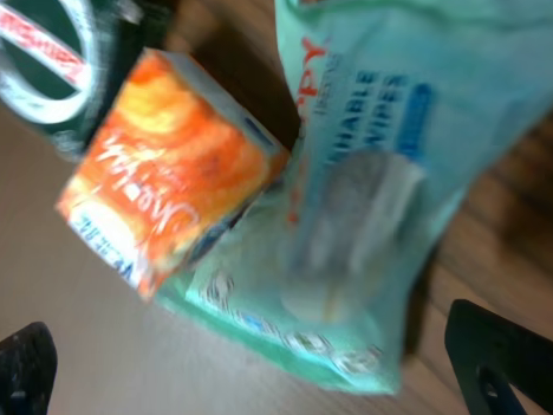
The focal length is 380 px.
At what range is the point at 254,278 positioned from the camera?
0.346 ft

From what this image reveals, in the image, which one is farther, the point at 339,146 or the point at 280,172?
the point at 280,172

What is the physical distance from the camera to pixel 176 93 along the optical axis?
0.357ft

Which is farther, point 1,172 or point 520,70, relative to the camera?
point 1,172

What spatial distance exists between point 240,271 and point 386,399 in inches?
3.20

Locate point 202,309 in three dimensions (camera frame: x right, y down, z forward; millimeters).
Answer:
(-24, 33, 121)

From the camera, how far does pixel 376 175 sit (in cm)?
8.5

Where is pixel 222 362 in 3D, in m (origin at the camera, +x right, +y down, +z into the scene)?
(-0.024, 0.068, 0.167)

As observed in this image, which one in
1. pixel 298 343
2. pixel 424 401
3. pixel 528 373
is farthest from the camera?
pixel 424 401

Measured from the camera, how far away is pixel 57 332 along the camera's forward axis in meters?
0.20

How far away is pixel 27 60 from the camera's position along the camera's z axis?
130mm

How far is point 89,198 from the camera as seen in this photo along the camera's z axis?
12.6 centimetres

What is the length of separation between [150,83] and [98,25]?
29 mm

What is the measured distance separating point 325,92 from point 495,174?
2.43 inches

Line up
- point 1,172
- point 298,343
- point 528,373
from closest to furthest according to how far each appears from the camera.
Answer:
point 528,373 → point 298,343 → point 1,172

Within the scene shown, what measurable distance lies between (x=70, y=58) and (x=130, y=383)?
158mm

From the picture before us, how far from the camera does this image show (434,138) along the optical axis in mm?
84

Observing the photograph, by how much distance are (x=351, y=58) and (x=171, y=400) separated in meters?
0.18

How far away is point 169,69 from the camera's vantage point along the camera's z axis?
11.0cm

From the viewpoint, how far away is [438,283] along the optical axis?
0.13 metres

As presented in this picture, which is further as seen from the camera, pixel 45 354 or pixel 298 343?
pixel 298 343

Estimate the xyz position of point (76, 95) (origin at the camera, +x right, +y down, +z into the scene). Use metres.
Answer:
(-0.070, -0.039, 0.127)

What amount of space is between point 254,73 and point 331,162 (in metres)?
0.06
